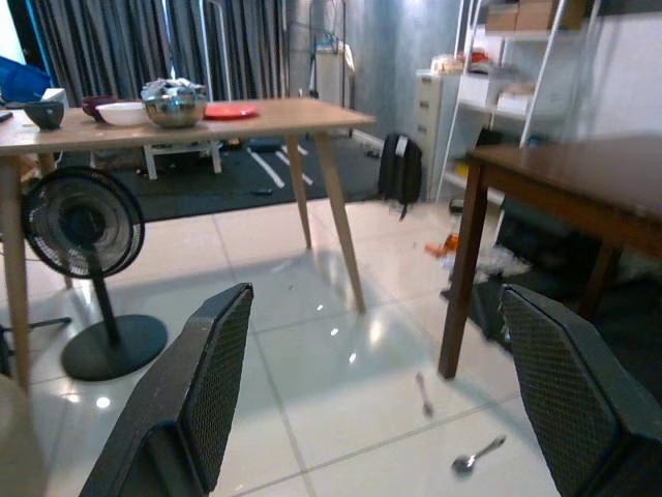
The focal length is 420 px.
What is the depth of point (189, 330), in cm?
8.1
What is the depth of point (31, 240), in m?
1.04
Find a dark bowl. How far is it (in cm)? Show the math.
Position in the image: (47, 114)
Endpoints: (43, 101), (43, 128)
Size in pixels = 128 - 101 = 27 px
Actual size ≈ 6.7 cm
Depth = focal length · actual size / size in pixels = 420 · 6.7 / 27 = 104.2 cm
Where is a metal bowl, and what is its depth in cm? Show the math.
Position in the image: (171, 111)
Endpoints: (146, 111), (204, 111)
Size in pixels = 204 - 146 = 58 px
Actual size ≈ 14.1 cm
Depth = focal length · actual size / size in pixels = 420 · 14.1 / 58 = 102.1 cm
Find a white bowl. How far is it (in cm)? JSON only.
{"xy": [122, 113], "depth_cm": 107.3}
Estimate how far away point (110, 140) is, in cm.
95.1
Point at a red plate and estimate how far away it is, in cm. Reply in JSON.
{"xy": [217, 111], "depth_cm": 124.0}
